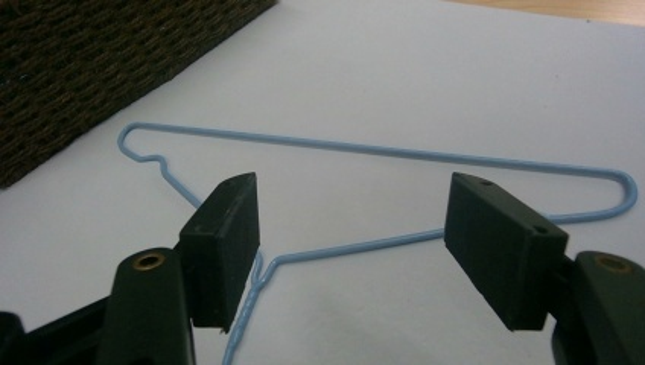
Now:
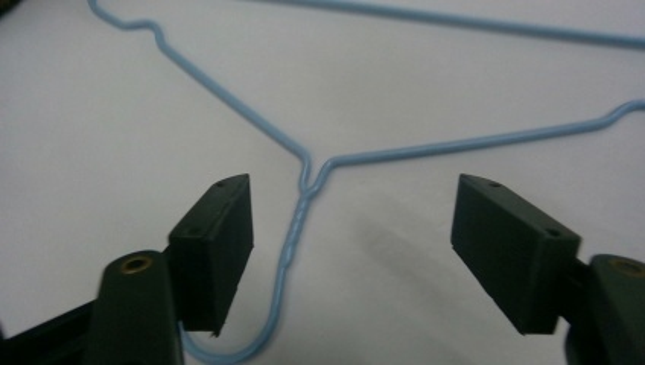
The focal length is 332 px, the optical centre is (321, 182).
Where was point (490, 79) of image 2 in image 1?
[402, 193]
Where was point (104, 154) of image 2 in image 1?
[106, 256]
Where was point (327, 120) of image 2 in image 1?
[279, 227]
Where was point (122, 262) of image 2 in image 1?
on the gripper
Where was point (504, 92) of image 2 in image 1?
[412, 202]
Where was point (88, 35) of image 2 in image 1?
[113, 166]
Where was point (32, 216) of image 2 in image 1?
[39, 308]
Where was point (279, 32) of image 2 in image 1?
[250, 162]
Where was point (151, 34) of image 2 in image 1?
[158, 164]
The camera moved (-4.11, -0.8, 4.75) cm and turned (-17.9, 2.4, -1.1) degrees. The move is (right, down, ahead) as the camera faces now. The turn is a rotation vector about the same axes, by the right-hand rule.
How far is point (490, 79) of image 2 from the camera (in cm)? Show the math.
Same point in image 1: (402, 193)
Lens distortion: small
With the camera's turn undone = (402, 193) rotated by (17.9, -2.4, 1.1) degrees = (391, 89)
Disparity in x = 391 − 490 = -99 px
Pixels from centre = 391 − 321 = 70 px
Depth = (focal length × move right − pixels from centre × move ahead) / disparity = (332 × (-4.11) − 70 × 4.75) / (-99) = (-1364.52 − 332.5) / (-99) = -1697.02 / (-99) = 17.1 cm
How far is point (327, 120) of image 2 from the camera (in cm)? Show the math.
Same point in image 1: (279, 227)
Lens distortion: small
With the camera's turn undone = (279, 227) rotated by (17.9, -2.4, 1.1) degrees = (264, 121)
Disparity in x = 264 − 327 = -63 px
Pixels from centre = 264 − 321 = -57 px
Depth = (focal length × move right − pixels from centre × move ahead) / disparity = (332 × (-4.11) − (-57) × 4.75) / (-63) = (-1364.52 − (-270.75)) / (-63) = -1093.77 / (-63) = 17.4 cm
